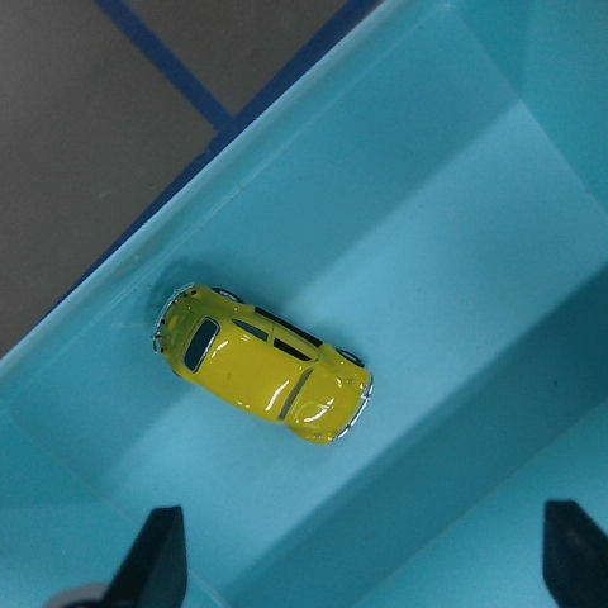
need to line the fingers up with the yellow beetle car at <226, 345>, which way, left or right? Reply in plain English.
The yellow beetle car at <226, 345> lies to the gripper's left.
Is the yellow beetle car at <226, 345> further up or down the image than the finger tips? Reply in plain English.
In the image, the yellow beetle car at <226, 345> appears further up.
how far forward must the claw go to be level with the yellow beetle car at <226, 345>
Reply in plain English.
Along where the gripper points, the separation between its tips and the yellow beetle car at <226, 345> is 114 millimetres.
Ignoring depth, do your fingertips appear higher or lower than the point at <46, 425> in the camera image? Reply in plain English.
In the camera image, the fingertips appear lower than the point at <46, 425>.
